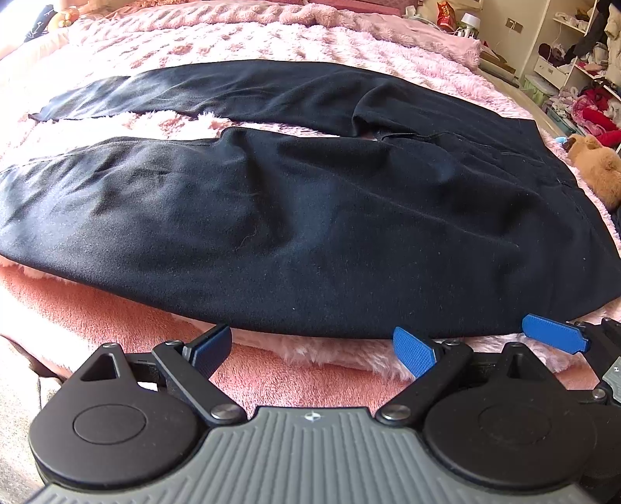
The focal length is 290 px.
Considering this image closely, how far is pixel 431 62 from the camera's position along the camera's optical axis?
1.601 ft

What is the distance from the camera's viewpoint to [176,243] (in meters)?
0.191

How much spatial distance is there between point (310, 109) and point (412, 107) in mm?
137

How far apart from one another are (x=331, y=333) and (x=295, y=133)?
212 millimetres

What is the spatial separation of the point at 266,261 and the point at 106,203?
15.5 centimetres

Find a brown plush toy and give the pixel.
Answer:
[598,166]

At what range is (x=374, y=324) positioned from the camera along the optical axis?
17.1cm

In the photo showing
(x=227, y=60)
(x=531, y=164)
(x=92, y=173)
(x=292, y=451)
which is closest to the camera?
(x=292, y=451)

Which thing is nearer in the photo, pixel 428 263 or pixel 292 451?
pixel 292 451

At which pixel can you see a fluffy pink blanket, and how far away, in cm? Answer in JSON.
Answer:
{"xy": [271, 39], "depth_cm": 49.4}

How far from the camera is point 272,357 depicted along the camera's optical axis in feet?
0.603

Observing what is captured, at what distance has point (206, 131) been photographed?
0.275 meters

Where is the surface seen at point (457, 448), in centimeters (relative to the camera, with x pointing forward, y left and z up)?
(4.3, -2.8, -3.6)

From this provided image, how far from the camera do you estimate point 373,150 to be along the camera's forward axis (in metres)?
0.242

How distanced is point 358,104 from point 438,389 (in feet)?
1.048

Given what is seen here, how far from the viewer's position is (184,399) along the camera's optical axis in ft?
0.221

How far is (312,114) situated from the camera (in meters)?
0.298

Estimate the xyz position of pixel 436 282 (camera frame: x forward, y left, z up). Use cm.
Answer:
(18.6, -8.4, -1.5)

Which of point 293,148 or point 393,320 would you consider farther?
point 293,148
